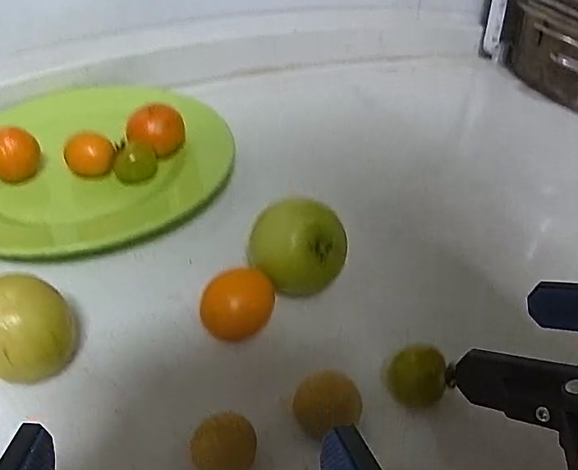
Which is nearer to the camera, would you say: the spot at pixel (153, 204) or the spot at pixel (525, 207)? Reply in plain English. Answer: From the camera's viewpoint, the closer of the spot at pixel (153, 204) and the spot at pixel (525, 207) is the spot at pixel (153, 204).
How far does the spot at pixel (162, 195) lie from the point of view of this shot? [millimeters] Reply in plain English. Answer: The estimated depth of the spot at pixel (162, 195) from the camera is 310 mm.
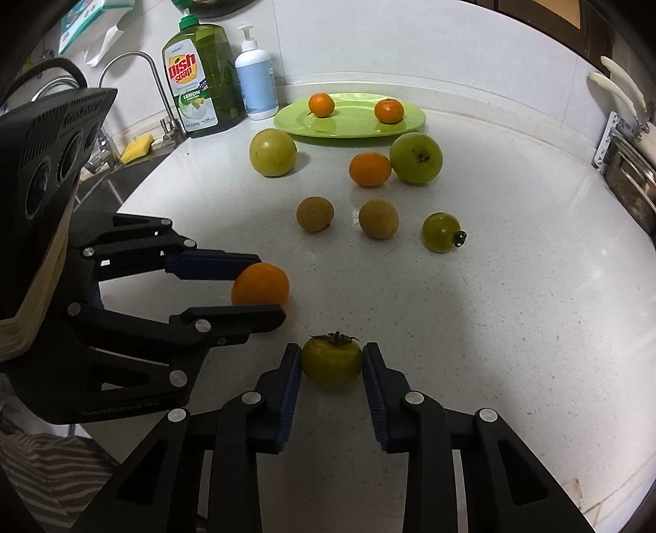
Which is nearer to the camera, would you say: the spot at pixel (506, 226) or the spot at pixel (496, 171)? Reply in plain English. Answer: From the camera's viewpoint, the closer of the spot at pixel (506, 226) and the spot at pixel (496, 171) is the spot at pixel (506, 226).
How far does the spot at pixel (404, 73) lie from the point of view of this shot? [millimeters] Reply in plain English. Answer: The estimated depth of the spot at pixel (404, 73) from the camera is 329 mm.
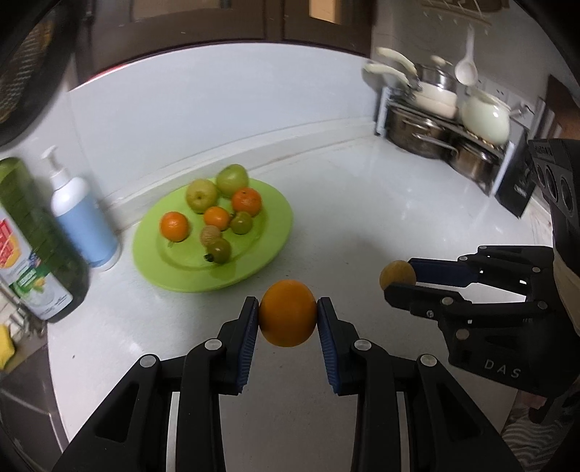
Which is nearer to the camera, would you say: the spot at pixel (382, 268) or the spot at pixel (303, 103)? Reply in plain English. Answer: From the camera's viewpoint, the closer of the spot at pixel (382, 268) and the spot at pixel (303, 103) is the spot at pixel (382, 268).
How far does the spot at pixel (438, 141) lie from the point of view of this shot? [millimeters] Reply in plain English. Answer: The estimated depth of the spot at pixel (438, 141) from the camera is 447 mm.
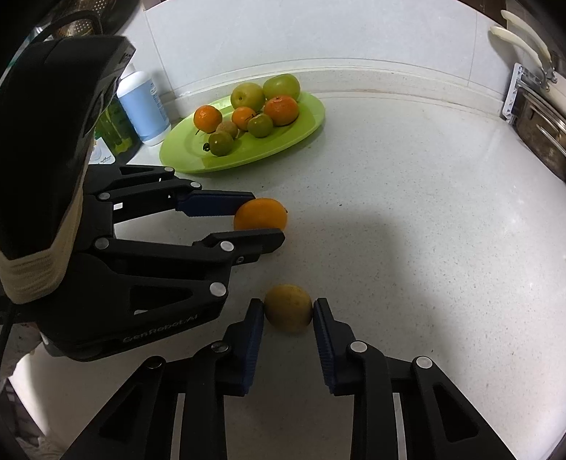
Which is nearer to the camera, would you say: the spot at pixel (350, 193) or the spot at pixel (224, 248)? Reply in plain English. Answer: From the camera's viewpoint, the closer of the spot at pixel (350, 193) and the spot at pixel (224, 248) is the spot at pixel (224, 248).
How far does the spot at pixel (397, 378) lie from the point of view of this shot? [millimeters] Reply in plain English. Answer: The estimated depth of the spot at pixel (397, 378) from the camera is 57 mm.
